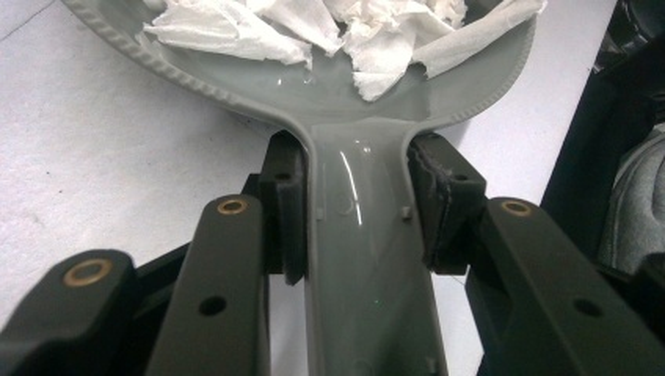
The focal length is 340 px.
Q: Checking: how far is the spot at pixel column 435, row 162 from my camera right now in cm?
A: ~8.9 cm
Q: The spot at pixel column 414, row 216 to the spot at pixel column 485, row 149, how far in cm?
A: ~8.5 cm
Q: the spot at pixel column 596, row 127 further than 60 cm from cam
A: nope
